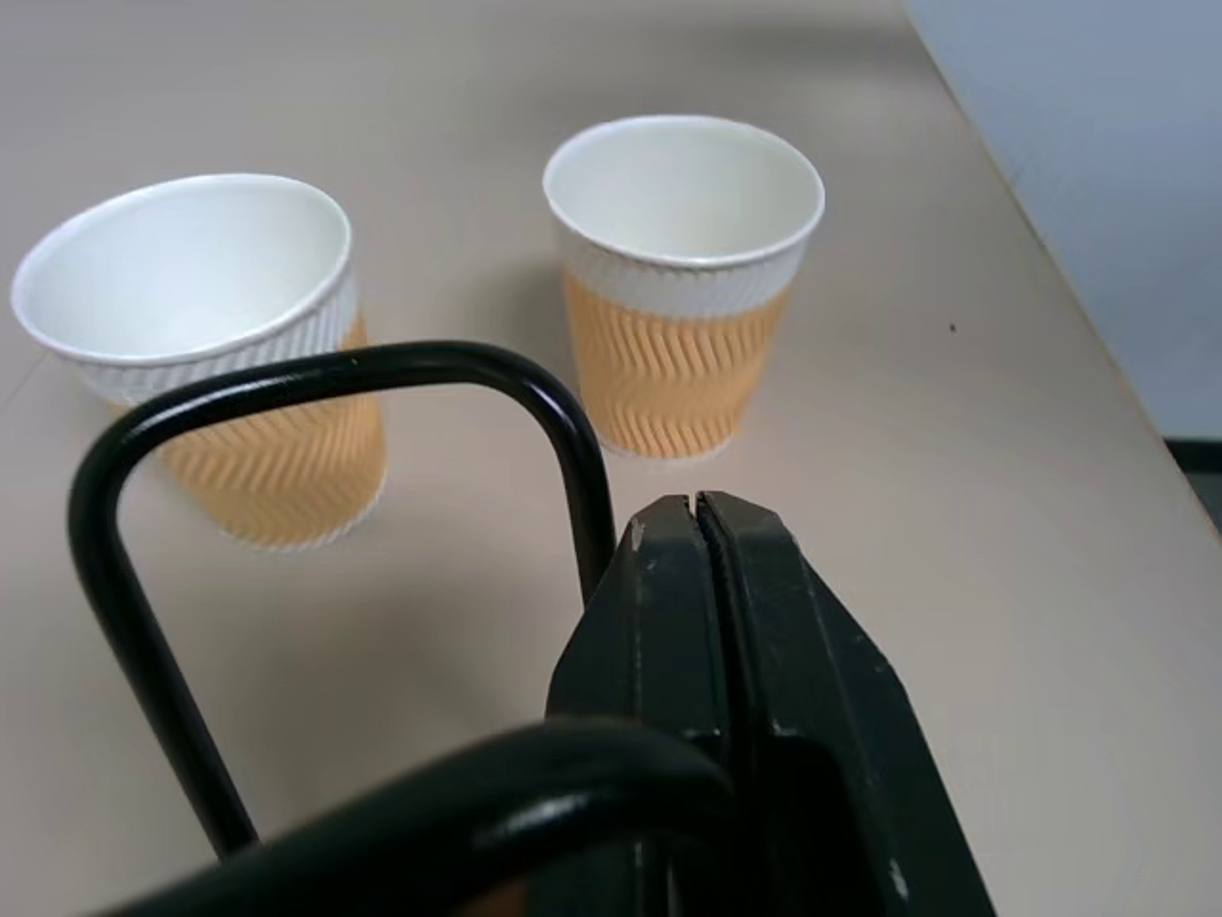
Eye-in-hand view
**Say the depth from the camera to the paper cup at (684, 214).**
about 23.4 centimeters

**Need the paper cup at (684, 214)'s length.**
about 9.8 centimeters

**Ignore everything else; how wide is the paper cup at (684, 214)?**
about 6.2 centimeters

